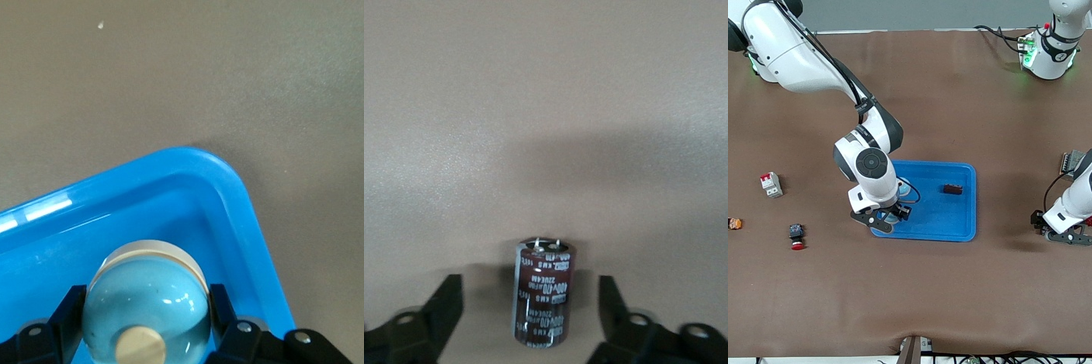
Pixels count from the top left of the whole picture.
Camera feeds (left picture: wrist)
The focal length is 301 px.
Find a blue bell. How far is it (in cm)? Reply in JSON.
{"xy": [148, 311], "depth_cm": 12.1}
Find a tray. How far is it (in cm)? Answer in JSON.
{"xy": [243, 225], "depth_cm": 16.1}
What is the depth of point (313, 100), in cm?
18.2
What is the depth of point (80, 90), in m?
0.191
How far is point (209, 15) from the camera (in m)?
0.183
